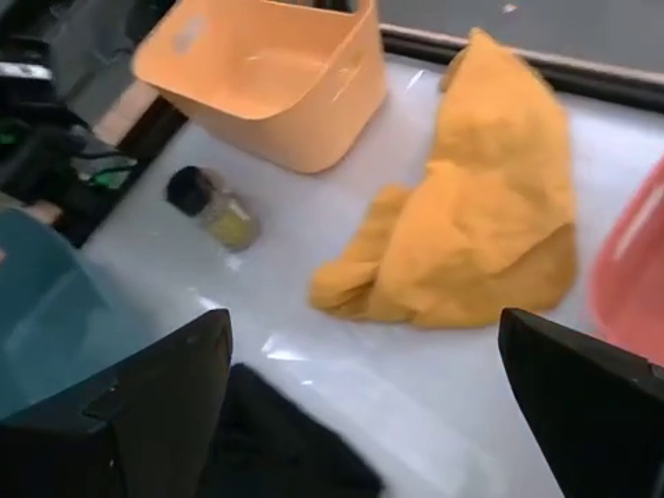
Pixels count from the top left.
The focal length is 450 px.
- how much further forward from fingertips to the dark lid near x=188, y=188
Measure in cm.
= 31.5
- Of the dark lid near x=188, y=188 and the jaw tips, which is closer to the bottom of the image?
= the jaw tips
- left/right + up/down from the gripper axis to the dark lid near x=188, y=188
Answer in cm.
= left by 14.1; down by 3.8
